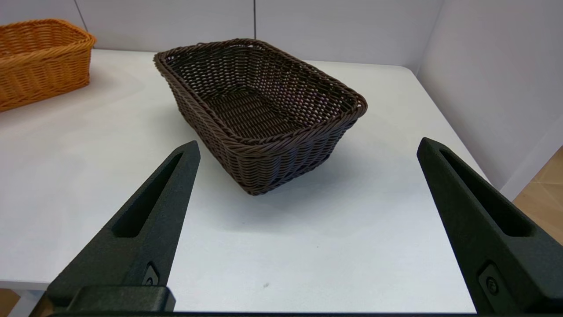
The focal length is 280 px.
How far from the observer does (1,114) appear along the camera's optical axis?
47.2 centimetres

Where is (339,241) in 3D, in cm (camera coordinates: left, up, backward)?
(-6.1, -8.5, -30.1)

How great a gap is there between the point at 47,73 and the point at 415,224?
61.6cm

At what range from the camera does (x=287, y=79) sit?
0.461m

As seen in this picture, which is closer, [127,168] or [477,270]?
[477,270]

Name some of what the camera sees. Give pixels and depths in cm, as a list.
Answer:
- orange-tan basket (40, 57): 45.3 cm

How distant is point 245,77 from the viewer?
53.0 cm

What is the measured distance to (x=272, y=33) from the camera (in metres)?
0.660

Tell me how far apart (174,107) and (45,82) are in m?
0.221

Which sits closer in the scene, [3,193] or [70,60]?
[3,193]

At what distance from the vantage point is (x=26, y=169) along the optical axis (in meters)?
0.371

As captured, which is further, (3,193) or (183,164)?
(3,193)

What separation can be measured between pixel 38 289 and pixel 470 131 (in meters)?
0.615

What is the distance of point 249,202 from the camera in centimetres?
33.9

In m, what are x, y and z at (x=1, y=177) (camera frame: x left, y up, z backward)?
(0.354, -0.021, -0.358)

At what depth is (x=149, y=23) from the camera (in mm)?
653

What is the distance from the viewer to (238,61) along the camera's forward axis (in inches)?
20.32

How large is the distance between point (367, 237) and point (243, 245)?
0.436ft
